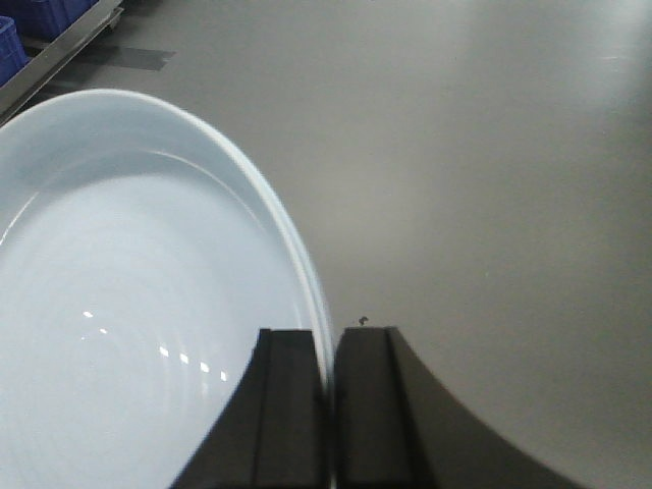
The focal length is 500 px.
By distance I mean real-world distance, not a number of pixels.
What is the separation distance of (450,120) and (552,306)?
0.700 m

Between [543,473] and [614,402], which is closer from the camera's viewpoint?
[543,473]

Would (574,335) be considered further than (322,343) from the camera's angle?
Yes

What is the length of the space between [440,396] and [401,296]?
4.078ft

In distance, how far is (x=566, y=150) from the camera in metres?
1.580

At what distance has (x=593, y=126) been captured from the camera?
1630 millimetres

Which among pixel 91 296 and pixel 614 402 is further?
pixel 614 402

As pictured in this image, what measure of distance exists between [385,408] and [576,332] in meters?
1.314

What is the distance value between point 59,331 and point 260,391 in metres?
0.105

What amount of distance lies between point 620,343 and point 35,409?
134.5 centimetres

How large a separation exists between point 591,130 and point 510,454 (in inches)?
70.45

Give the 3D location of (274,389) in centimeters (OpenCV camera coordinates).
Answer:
(-0.9, 2.9, 9.1)

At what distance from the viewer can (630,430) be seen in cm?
111.2

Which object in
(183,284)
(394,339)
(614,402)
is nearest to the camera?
(394,339)

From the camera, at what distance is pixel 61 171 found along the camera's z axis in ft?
0.553

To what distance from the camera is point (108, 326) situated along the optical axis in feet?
0.523

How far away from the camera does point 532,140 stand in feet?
5.288

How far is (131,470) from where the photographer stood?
0.484 ft

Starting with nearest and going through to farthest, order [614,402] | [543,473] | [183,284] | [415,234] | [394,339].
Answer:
[543,473] → [394,339] → [183,284] → [614,402] → [415,234]

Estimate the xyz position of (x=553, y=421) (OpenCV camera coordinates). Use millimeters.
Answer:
(507, 431, 1130)

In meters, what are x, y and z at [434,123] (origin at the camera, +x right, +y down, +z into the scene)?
(0.361, -0.345, 1.674)

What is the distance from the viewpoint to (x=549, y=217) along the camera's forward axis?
4.723ft

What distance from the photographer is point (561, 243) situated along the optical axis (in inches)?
54.68
